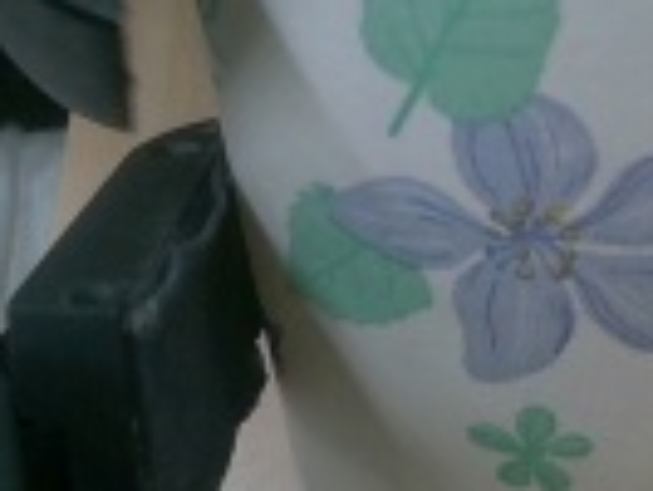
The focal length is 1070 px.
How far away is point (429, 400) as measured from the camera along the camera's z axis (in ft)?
0.265

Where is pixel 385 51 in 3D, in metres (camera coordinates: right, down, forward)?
(0.004, -0.012, 0.063)

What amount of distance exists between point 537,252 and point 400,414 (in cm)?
2.1

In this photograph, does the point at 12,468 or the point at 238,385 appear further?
the point at 238,385

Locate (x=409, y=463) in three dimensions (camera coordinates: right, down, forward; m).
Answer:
(0.007, 0.017, 0.087)

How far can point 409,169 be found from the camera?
0.068 meters

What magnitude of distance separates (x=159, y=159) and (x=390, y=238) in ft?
0.090

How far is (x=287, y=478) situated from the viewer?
0.217 m

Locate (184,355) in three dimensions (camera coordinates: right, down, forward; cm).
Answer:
(-1.0, 0.7, 7.7)

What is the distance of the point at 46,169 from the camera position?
0.984 feet

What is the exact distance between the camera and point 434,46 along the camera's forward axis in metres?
0.061

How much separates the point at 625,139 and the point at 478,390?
0.078 ft

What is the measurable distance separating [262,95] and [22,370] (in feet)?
0.076

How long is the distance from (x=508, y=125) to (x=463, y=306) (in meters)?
0.015

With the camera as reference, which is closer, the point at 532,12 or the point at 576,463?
the point at 532,12

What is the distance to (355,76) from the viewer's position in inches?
2.56

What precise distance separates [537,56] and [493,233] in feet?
0.044

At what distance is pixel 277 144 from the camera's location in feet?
0.243

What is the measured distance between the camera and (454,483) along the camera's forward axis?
0.086m

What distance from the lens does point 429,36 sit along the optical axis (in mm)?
61
